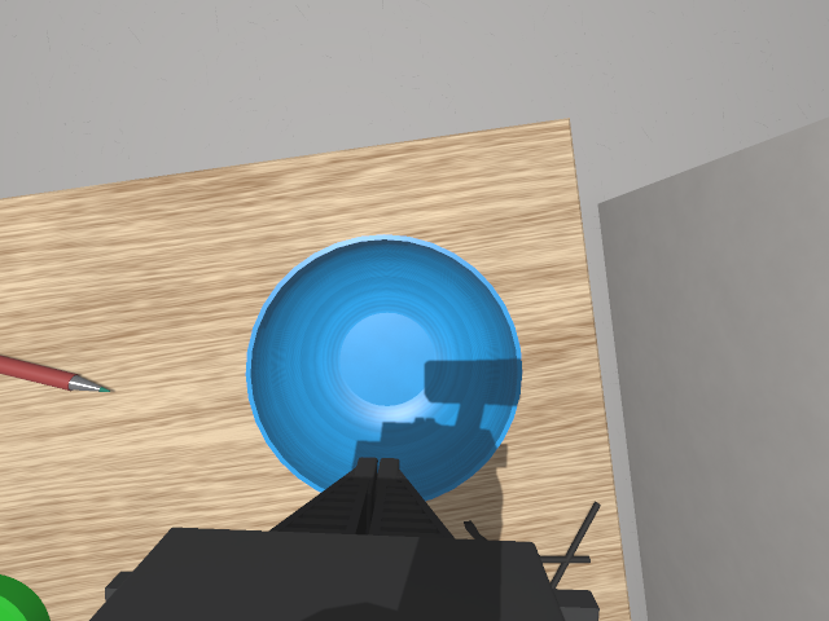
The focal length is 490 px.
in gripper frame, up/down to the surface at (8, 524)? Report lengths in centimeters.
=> 13 down
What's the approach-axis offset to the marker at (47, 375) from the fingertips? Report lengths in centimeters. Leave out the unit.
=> 18
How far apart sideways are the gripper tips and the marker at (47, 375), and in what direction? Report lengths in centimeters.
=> 24 to the left
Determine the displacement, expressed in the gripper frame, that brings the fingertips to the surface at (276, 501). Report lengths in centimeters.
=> 9 to the left, 11 down, 19 forward
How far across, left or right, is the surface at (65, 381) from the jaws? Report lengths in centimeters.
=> 23 to the left
